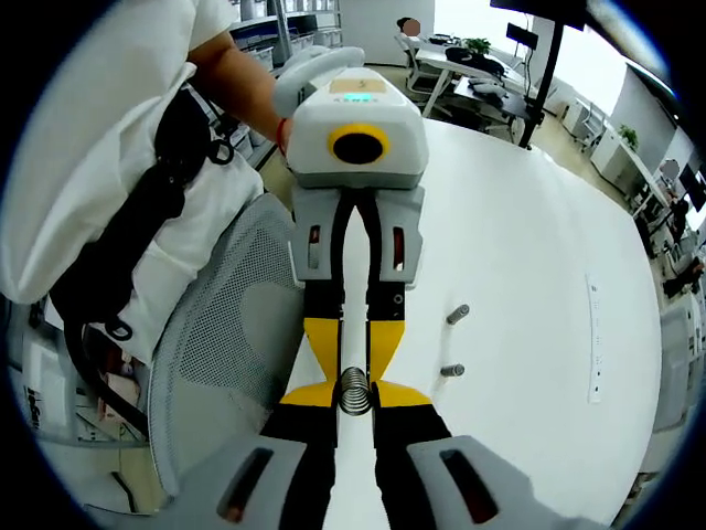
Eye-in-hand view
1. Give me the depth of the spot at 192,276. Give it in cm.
19.6 cm, roughly.
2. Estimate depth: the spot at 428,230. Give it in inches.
Looks like 15.7 in.
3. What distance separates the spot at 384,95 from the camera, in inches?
Estimated at 3.1 in.
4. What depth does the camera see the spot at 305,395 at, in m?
0.085 m from the camera.
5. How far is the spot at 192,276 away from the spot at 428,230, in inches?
My estimate is 14.5 in.
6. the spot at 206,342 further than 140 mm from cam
Yes
